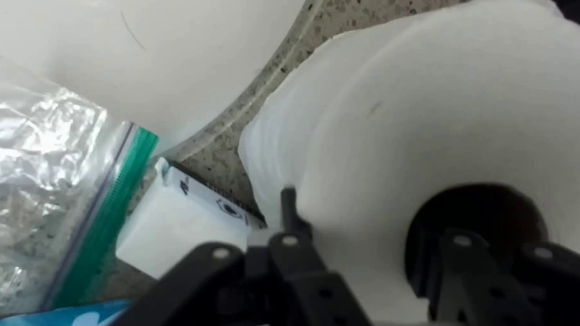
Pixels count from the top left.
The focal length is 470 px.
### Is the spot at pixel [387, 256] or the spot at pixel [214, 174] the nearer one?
spot at pixel [387, 256]

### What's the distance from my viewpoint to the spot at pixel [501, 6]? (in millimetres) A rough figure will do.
128

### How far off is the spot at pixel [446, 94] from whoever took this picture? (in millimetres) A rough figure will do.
133

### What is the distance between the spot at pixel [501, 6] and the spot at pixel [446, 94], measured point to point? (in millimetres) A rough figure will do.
26

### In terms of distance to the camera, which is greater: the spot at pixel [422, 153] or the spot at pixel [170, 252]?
spot at pixel [170, 252]

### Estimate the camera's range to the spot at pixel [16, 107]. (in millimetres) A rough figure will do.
220

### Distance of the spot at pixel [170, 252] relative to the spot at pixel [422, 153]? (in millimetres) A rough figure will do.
124

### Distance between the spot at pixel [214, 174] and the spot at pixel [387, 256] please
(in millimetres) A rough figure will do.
123

